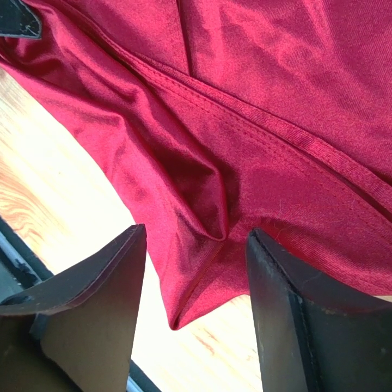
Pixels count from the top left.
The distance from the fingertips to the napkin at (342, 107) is 8.5 cm.
